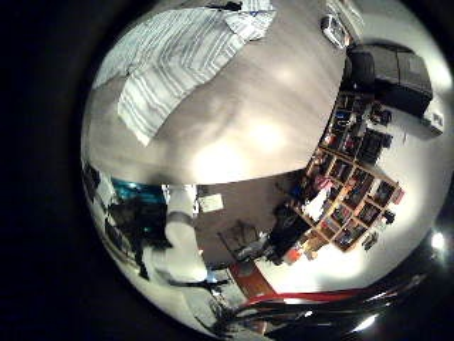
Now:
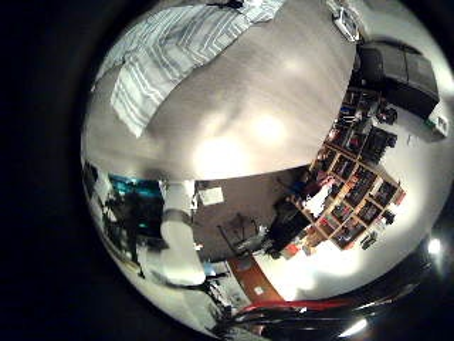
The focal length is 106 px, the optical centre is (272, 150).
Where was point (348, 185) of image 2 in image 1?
[346, 187]
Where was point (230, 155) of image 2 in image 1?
[229, 161]
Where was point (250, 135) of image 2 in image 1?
[247, 142]
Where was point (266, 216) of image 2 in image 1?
[266, 222]
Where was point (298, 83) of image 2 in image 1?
[289, 93]
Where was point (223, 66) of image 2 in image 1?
[221, 82]
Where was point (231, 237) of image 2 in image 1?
[232, 244]
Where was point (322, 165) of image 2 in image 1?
[320, 169]
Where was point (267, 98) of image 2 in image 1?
[261, 109]
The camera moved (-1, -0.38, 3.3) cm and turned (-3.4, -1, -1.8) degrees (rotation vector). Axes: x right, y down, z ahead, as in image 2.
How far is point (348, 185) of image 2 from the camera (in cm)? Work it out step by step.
Same point in image 1: (346, 187)
Lens distortion: too large to triangulate
Estimated depth ≈ 146.1 cm
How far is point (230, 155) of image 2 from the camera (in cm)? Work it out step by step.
Same point in image 1: (229, 161)
Lens distortion: small
Without the rotation = (229, 161) rotated by (3.4, 1, 1.8) degrees = (231, 153)
Shift in y = 153 - 155 = -2 px, too small to triangulate
Estimated depth ≈ 27.9 cm
